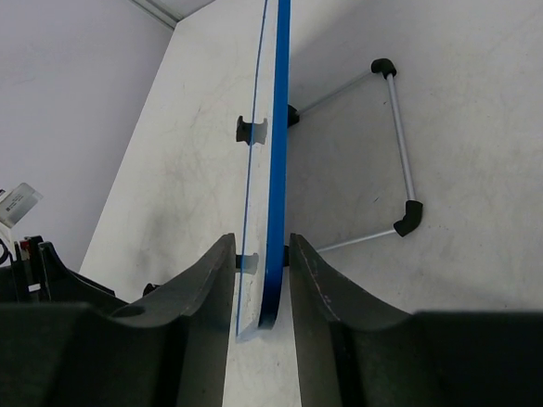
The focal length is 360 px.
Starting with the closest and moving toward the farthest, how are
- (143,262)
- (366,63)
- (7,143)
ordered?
(366,63) → (143,262) → (7,143)

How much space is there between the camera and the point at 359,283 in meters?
0.262

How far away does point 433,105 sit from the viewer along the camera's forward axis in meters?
0.266

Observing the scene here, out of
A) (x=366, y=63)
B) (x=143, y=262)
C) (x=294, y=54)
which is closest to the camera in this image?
(x=366, y=63)

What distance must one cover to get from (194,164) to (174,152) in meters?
0.078

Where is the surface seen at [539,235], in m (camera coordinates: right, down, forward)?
(0.144, 0.017, 0.196)

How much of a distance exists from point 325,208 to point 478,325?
0.902 feet

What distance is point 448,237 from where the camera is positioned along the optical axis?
22.8 centimetres

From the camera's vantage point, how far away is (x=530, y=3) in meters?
0.241

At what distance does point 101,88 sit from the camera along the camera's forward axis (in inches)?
28.92

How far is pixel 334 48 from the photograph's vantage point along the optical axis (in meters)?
0.367

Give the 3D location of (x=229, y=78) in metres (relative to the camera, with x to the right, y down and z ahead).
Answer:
(-0.059, -0.178, 0.511)

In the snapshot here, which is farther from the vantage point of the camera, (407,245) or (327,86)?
(327,86)

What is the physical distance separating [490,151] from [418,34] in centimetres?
12.9

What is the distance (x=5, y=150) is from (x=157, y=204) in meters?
0.340

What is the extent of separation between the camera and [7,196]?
0.341m

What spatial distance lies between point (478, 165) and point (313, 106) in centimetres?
17.4

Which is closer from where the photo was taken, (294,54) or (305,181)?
(305,181)

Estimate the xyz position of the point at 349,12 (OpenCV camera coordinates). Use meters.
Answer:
(0.080, -0.196, 0.370)

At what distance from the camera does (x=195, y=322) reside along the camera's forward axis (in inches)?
2.67

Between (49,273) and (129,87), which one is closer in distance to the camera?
(49,273)

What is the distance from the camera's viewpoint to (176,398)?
6.2cm
